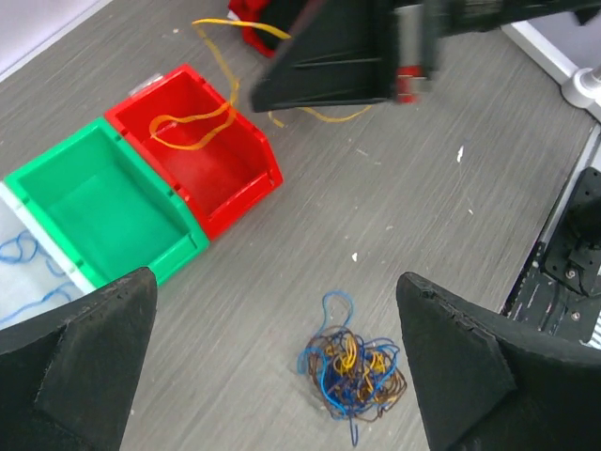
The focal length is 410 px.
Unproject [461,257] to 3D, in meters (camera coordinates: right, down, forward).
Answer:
(0.213, 0.043, 0.547)

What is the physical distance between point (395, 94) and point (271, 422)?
36.6cm

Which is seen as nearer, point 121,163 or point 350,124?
point 121,163

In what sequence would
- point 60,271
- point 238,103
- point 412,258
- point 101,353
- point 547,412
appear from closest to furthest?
1. point 547,412
2. point 101,353
3. point 60,271
4. point 412,258
5. point 238,103

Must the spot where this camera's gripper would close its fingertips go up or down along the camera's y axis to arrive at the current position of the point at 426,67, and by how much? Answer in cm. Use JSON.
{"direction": "up", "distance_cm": 9.9}

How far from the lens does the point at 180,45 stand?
0.587 metres

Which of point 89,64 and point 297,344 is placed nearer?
point 297,344

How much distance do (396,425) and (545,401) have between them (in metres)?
0.444

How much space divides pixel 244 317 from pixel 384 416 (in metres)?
0.194

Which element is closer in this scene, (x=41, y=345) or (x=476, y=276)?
(x=41, y=345)

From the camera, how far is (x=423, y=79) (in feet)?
0.694

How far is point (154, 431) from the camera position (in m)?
0.413

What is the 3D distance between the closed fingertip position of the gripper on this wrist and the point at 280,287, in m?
0.345

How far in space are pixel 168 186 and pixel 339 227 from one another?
0.729ft

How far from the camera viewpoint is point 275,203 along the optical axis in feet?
1.728

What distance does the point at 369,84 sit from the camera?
9.02 inches

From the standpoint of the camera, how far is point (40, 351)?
76mm

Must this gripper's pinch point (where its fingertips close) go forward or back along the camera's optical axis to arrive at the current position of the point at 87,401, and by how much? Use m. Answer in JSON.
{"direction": "back", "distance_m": 0.055}

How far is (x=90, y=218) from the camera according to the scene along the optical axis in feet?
1.557

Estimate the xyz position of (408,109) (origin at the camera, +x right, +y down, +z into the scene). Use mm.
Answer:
(161, -174, 617)

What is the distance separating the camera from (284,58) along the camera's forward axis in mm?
221

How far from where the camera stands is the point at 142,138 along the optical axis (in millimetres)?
513

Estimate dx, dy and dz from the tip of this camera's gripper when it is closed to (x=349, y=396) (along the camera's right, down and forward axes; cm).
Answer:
(6.0, 15.7, 26.8)

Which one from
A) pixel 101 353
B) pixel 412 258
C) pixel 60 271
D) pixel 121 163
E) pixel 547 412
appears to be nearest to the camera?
pixel 547 412

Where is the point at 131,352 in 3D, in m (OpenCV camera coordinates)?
(-0.052, 0.039, 0.121)

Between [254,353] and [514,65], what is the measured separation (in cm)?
62.4

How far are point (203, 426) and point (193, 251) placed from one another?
0.613 feet
